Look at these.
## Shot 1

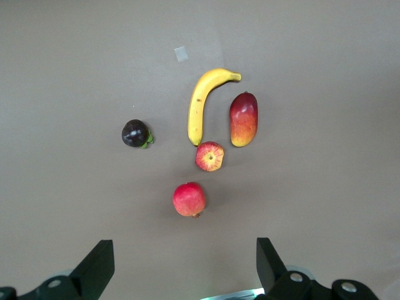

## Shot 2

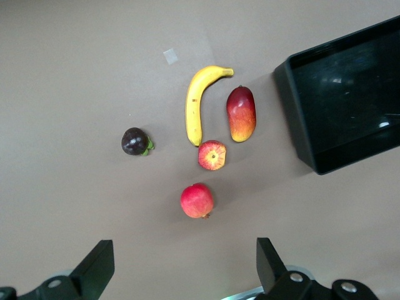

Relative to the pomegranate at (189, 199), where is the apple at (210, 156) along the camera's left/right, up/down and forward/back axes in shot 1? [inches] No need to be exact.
2 to the right, then 4 up, then 1 back

